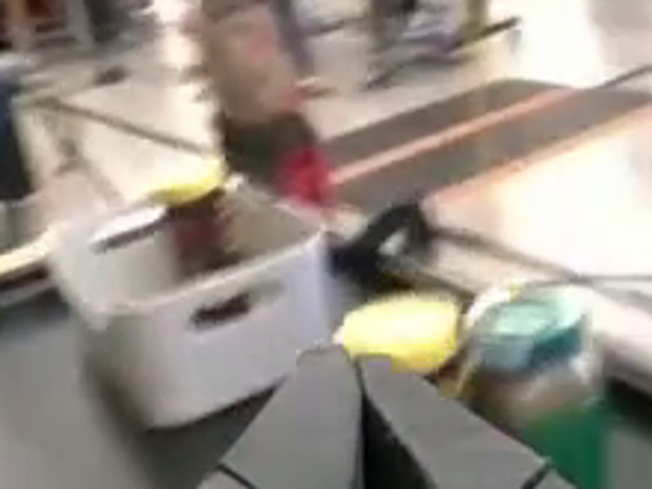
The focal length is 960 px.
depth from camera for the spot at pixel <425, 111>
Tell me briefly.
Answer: It's roughly 12.4 feet from the lens.
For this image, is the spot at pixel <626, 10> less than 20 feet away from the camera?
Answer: Yes.
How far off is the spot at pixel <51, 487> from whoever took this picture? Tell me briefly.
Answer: It's 1.8 feet away.
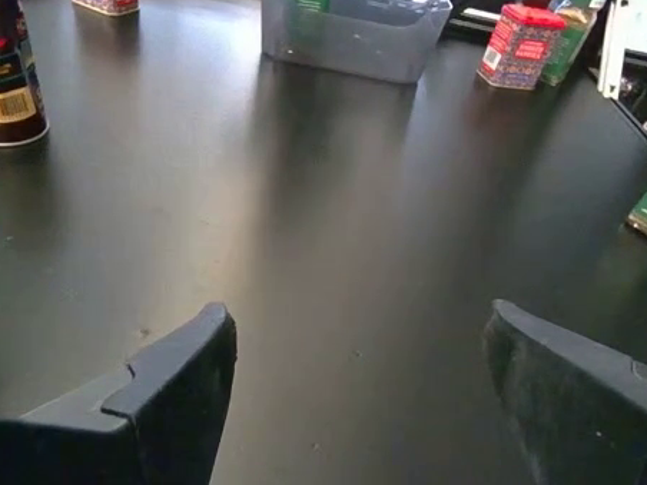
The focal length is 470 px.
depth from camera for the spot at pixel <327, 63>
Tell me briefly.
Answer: It's roughly 1.9 feet from the lens.
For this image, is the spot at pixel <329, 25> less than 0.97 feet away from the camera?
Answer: No.
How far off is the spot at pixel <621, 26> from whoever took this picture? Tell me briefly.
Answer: It's 2.3 feet away.
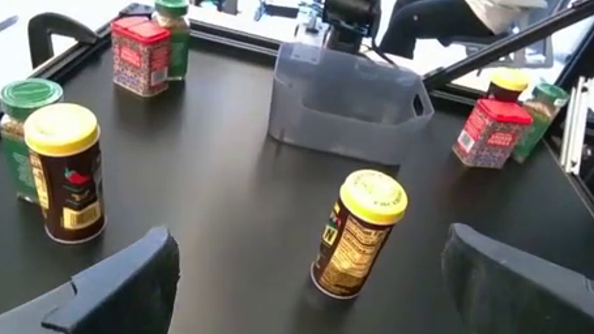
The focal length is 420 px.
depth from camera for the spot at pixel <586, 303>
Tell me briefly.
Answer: It's roughly 0.2 feet from the lens.
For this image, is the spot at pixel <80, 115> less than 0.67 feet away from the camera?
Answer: No.
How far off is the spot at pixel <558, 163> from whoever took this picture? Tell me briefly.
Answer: It's 2.5 feet away.
